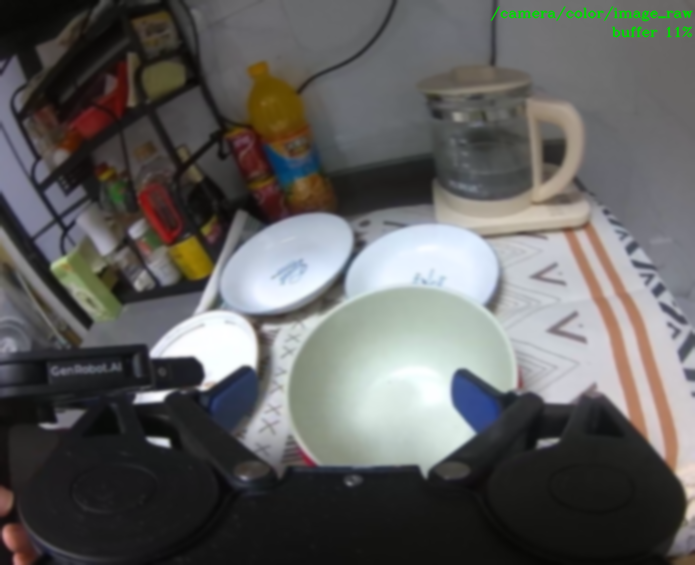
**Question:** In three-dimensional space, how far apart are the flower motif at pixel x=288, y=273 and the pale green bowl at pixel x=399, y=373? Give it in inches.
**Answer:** 10 in

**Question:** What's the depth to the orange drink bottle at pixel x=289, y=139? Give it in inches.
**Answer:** 19 in

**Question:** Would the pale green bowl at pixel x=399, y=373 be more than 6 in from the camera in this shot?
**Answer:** yes

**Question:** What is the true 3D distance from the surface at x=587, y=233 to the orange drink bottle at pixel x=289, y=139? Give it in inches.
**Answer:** 18 in

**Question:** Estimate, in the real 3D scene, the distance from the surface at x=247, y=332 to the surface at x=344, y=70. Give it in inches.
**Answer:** 17 in

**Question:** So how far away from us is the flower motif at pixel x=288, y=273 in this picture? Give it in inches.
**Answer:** 20 in

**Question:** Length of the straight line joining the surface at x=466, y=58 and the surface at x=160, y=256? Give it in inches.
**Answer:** 24 in

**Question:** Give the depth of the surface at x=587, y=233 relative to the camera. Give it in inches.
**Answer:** 15 in

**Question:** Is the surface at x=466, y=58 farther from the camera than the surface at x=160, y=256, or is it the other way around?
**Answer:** the surface at x=160, y=256

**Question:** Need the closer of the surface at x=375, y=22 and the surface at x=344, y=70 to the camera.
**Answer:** the surface at x=375, y=22

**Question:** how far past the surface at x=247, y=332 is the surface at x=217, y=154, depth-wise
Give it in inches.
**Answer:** 6 in

